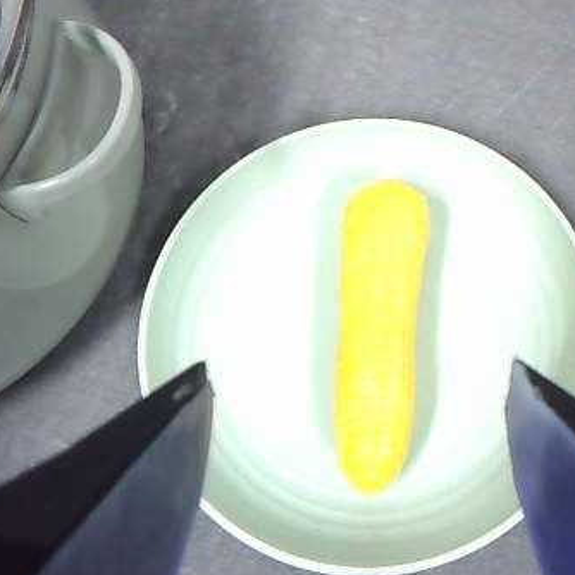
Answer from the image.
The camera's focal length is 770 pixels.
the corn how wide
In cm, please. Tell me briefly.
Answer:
It measures about 3.3 centimetres.
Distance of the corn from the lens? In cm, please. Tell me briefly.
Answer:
31.7 centimetres or so.
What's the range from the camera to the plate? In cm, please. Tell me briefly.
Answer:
36.2 centimetres.
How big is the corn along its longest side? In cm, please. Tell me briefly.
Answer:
Best guess, 13.1 centimetres.
